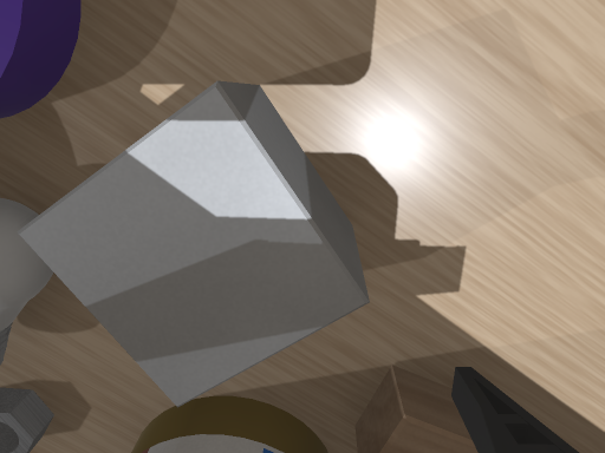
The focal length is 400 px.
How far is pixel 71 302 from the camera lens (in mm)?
118

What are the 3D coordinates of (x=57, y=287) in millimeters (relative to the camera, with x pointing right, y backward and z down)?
(-71, -116, 18)

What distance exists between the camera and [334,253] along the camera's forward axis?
0.211ft

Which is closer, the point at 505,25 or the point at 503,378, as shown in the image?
the point at 505,25

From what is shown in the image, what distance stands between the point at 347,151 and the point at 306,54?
0.080 feet

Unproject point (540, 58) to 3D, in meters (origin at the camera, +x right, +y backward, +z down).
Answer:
(0.054, -0.091, -0.038)

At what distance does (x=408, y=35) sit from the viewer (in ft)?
0.299

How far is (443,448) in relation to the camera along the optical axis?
102mm

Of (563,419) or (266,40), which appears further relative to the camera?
(563,419)

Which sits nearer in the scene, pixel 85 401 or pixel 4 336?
pixel 4 336

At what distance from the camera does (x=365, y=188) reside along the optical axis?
103 mm

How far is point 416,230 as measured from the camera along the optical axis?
10.6 centimetres

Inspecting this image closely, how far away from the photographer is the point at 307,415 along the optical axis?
127 mm

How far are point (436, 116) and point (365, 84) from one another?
0.019m

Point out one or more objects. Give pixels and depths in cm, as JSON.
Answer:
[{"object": "block", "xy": [206, 243], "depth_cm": 6.4}, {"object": "nut", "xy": [23, 419], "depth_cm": 12.2}]

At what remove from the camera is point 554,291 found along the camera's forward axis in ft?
0.359

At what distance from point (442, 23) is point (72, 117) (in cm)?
9.1

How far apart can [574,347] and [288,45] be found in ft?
0.371
